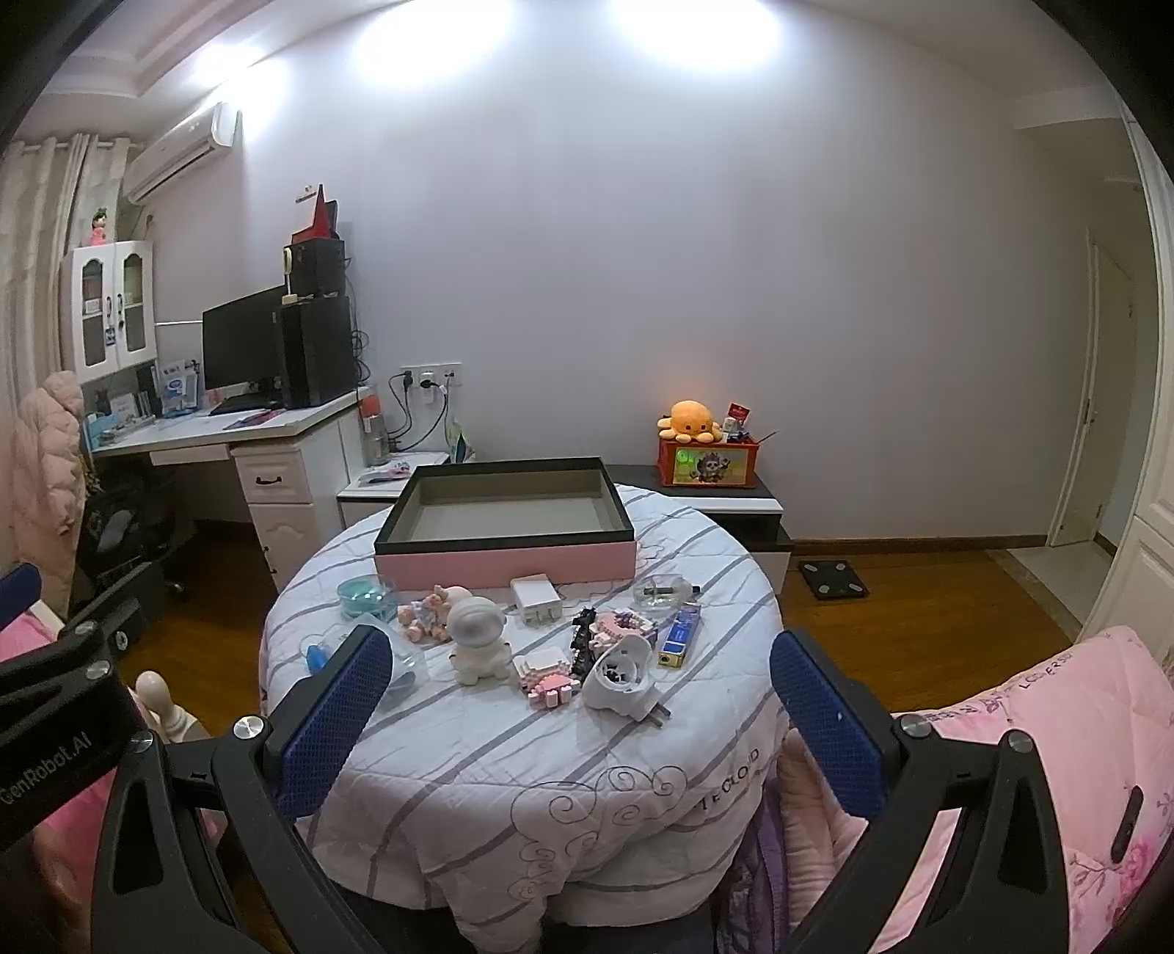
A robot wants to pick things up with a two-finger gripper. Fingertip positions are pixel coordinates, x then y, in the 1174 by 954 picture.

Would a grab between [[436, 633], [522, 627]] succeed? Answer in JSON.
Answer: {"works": true}

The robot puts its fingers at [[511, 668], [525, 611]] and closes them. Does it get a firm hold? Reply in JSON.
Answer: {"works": false, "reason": "misses"}

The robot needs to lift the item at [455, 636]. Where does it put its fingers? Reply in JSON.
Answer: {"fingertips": [[440, 641], [513, 622]]}

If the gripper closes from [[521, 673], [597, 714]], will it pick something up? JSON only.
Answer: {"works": false, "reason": "finger_hits_object"}

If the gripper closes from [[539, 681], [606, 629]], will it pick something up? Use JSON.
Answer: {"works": false, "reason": "misses"}

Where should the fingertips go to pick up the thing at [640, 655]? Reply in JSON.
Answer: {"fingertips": [[573, 681], [669, 690]]}

